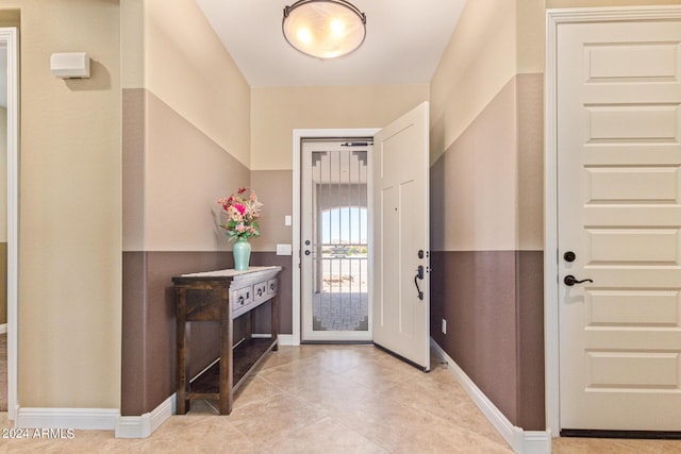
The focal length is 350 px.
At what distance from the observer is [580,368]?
1.87 meters

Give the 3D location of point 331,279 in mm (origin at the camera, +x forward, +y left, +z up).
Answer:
(3852, 100, -576)

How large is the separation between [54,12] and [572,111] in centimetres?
299

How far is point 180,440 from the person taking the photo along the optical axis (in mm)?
1883

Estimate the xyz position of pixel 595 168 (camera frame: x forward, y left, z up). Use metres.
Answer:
(1.88, -1.37, 0.32)

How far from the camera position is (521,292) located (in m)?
1.81

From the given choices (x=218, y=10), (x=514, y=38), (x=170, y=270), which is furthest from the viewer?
(x=218, y=10)

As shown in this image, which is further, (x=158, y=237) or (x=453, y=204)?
(x=453, y=204)

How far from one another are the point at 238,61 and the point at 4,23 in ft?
5.45

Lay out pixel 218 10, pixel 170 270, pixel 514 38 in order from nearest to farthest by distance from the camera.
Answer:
1. pixel 514 38
2. pixel 170 270
3. pixel 218 10

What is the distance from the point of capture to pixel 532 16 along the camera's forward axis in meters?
1.81

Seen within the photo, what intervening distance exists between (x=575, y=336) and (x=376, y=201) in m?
2.21

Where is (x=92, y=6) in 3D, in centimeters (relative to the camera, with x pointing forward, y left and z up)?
(201, 144, 127)

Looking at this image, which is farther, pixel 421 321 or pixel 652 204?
pixel 421 321

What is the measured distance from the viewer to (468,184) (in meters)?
2.53

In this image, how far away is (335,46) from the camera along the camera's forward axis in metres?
2.50

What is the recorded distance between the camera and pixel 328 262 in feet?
12.6

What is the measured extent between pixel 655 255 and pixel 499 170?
2.98 feet

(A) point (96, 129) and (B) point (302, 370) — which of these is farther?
(B) point (302, 370)

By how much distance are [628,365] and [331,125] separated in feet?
10.3

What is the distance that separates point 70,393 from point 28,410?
0.27m

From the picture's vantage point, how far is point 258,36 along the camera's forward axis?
294cm

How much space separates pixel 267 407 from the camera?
7.45 ft
